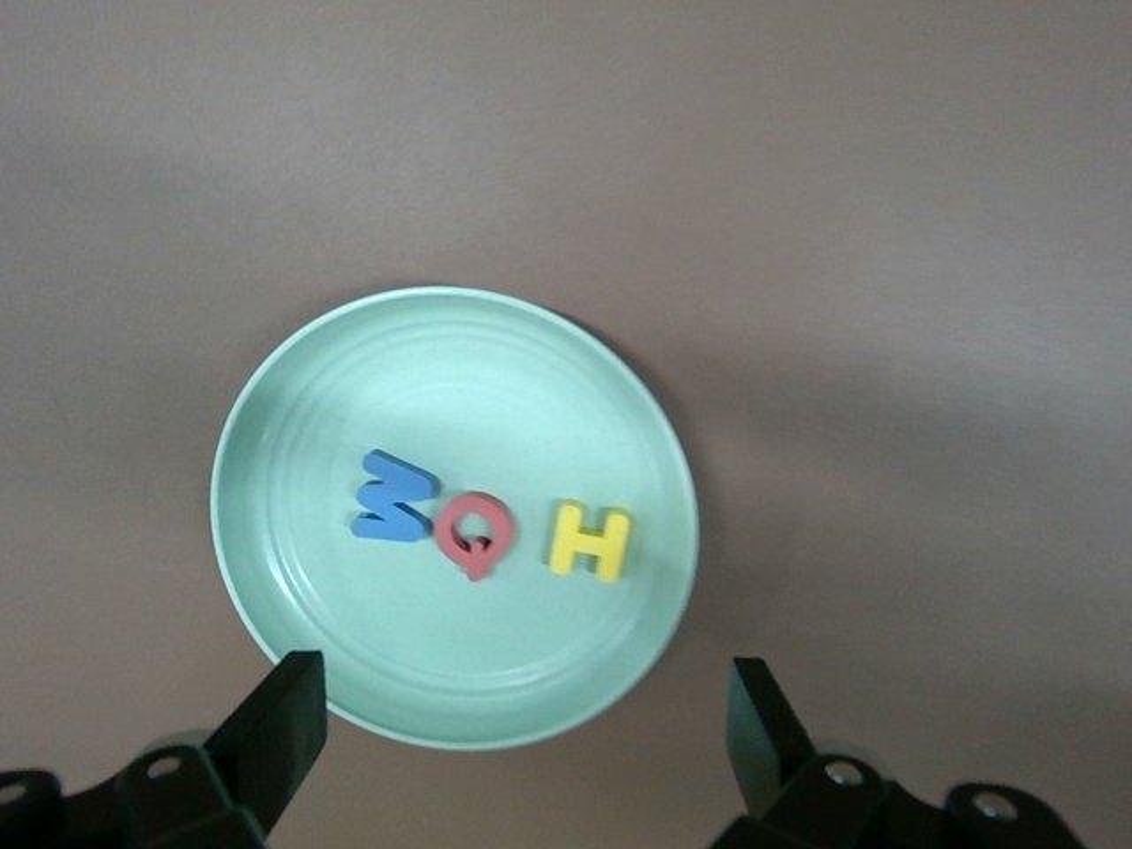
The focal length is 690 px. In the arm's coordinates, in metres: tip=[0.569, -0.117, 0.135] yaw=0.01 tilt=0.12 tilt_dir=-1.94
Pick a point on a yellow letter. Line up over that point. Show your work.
Yellow letter: at (607, 543)
Where the gripper would land: (560, 517)
Error right in the image ≈ 0.019 m
Error up in the image ≈ -0.011 m
Image right, in the arm's axes = (cos(yaw), sin(yaw)) = (cos(0.01), sin(0.01)) = (1.000, 0.010)
Image up, in the arm's axes = (-sin(yaw), cos(yaw)) = (-0.010, 1.000)
Move = error right * image right + error up * image up = 0.019 * (1.000, 0.010) + (-0.011) * (-0.010, 1.000) = (0.019, -0.011) m
New position = tip + move = (0.569, -0.117) + (0.019, -0.011) = (0.588, -0.128) m
Length of the move = sqrt(0.019^2 + (-0.011)^2) = 0.022 m
Lined up already (within 0.02 m)? 0.022 >= 0.02, so no
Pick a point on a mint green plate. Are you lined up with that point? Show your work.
Mint green plate: at (473, 384)
Where the gripper would land: (560, 517)
Error right in the image ≈ -0.036 m
Error up in the image ≈ 0.056 m
Image right, in the arm's axes = (cos(yaw), sin(yaw)) = (cos(0.01), sin(0.01)) = (1.000, 0.010)
Image up, in the arm's axes = (-sin(yaw), cos(yaw)) = (-0.010, 1.000)
Move = error right * image right + error up * image up = -0.036 * (1.000, 0.010) + 0.056 * (-0.010, 1.000) = (-0.037, 0.056) m
New position = tip + move = (0.569, -0.117) + (-0.037, 0.056) = (0.532, -0.061) m
Length of the move = sqrt((-0.037)^2 + 0.056^2) = 0.067 m
Lined up (within 0.02 m)? 0.067 >= 0.02, so no
